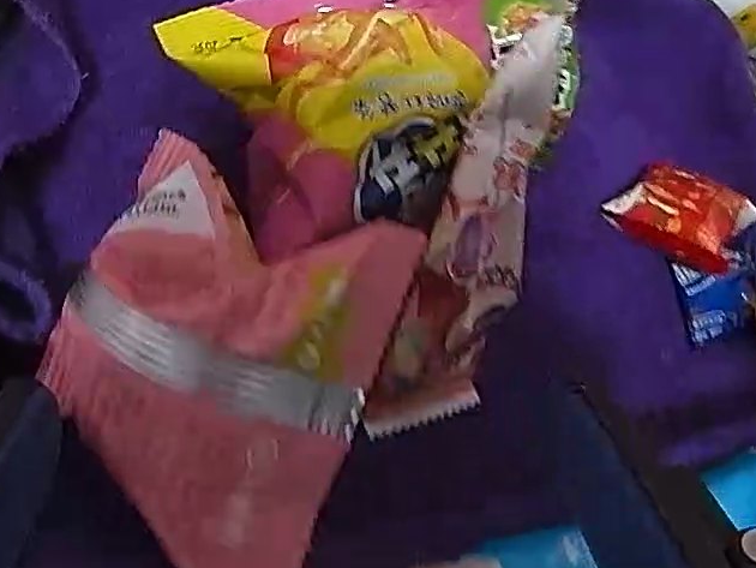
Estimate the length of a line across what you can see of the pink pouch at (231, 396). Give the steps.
True span ≈ 5.8 cm
Opposite edges: (56, 325), (348, 443)
Apparent span = sqrt((348 - 56)^2 + (443 - 325)^2) = 315 px
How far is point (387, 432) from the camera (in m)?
0.192
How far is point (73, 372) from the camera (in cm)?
12.7
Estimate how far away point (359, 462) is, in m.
0.186
